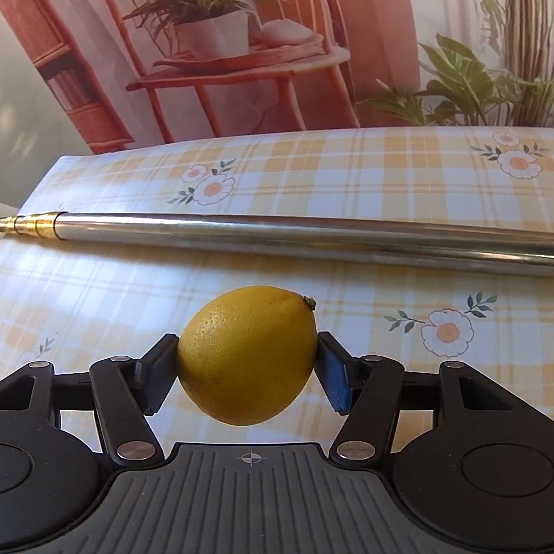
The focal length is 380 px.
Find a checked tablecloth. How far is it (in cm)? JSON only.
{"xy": [531, 337], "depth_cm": 16.2}
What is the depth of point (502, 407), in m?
0.065
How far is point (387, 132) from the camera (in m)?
0.314
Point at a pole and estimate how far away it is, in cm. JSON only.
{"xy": [314, 236], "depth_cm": 22.7}
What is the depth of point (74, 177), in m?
0.458
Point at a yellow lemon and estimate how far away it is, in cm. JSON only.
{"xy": [246, 354], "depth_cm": 11.3}
